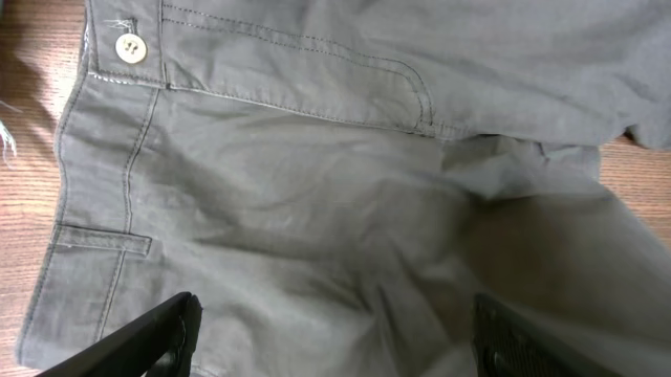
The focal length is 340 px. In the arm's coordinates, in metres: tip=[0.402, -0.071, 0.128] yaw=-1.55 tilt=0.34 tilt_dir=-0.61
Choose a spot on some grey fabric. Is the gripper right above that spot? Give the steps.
Grey fabric: at (255, 197)
Going straight down, the gripper lands at: (292, 202)
Error right in the picture ≈ -0.024 m
Error up in the picture ≈ 0.004 m
Picture right, in the arm's axes = (cos(yaw), sin(yaw)) = (cos(-1.55), sin(-1.55)) = (0.021, -1.000)
Picture up, in the arm's axes = (-sin(yaw), cos(yaw)) = (1.000, 0.021)
Move = error right * picture right + error up * picture up = -0.024 * (0.021, -1.000) + 0.004 * (1.000, 0.021) = (0.003, 0.024) m
New position = tip + move = (0.402, -0.071) + (0.003, 0.024) = (0.405, -0.047) m
Length of the move = sqrt(0.003^2 + 0.024^2) = 0.024 m
Lined up (within 0.02 m)? 0.024 >= 0.02, so no
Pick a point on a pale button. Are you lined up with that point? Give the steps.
Pale button: at (131, 47)
Going straight down, the gripper lands at: (292, 202)
Error right in the picture ≈ -0.087 m
Error up in the picture ≈ 0.092 m
Picture right, in the arm's axes = (cos(yaw), sin(yaw)) = (cos(-1.55), sin(-1.55)) = (0.021, -1.000)
Picture up, in the arm's axes = (-sin(yaw), cos(yaw)) = (1.000, 0.021)
Move = error right * picture right + error up * picture up = -0.087 * (0.021, -1.000) + 0.092 * (1.000, 0.021) = (0.090, 0.089) m
New position = tip + move = (0.402, -0.071) + (0.090, 0.089) = (0.492, 0.018) m
Length of the move = sqrt(0.090^2 + 0.089^2) = 0.127 m
Lined up (within 0.02 m)? 0.127 >= 0.02, so no
